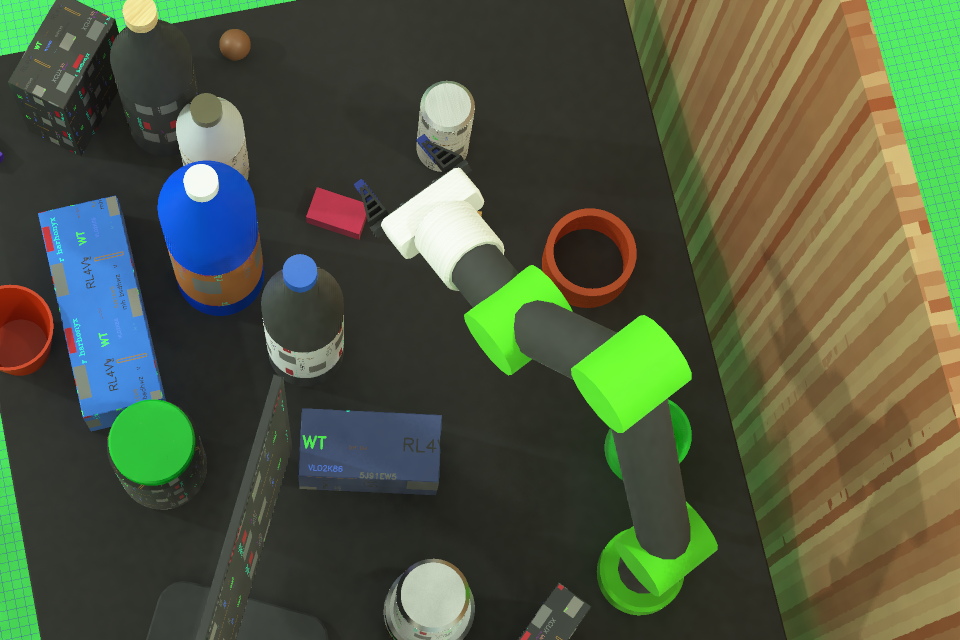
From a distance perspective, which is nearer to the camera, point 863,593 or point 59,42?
point 863,593

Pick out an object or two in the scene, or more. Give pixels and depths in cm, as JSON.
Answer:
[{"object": "can", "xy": [446, 119], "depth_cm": 213.8}]

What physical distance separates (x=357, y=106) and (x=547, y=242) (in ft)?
0.826

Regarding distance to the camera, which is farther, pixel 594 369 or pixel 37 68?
pixel 37 68

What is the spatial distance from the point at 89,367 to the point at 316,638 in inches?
13.42

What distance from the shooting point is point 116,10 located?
2.982m

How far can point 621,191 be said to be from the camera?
7.453ft

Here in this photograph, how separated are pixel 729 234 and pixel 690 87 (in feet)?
0.528

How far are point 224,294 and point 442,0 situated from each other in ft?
1.352

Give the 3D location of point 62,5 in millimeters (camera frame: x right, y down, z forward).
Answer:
(-403, -304, 2131)

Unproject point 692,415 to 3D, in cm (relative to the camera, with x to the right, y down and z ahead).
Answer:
(21.4, 9.6, 221.9)

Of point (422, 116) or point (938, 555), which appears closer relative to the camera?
point (938, 555)

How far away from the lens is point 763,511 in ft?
7.630

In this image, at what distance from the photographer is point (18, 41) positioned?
2963mm

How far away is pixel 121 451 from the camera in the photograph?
2038 millimetres

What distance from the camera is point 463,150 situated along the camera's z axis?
7.285ft

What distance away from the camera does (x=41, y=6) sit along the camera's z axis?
297.7 centimetres

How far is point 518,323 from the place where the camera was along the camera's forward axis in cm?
178.3
